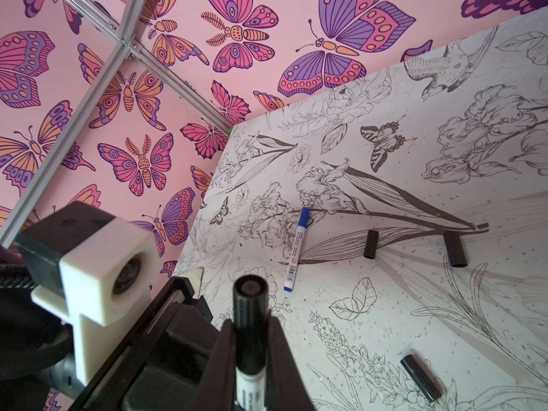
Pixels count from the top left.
Which is further into the scene, the finished pen @ x=294, y=256 or point x=153, y=334? Format: JSON Answer: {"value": "finished pen @ x=294, y=256"}
How far apart, point to point, are the spare cap @ x=370, y=243 and point x=153, y=334 in centimetres? Format: JSON Answer: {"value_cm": 27.4}
Checking: how far is the spare cap @ x=370, y=243 from my camera right now in centimetres? Format: JSON Answer: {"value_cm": 32.2}
Of the two, point x=372, y=395 and point x=119, y=123, which one is farther back? Format: JSON Answer: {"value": "point x=119, y=123"}
Find the depth of point x=336, y=286. I need it in centimetres. Format: JSON Answer: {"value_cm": 33.9}
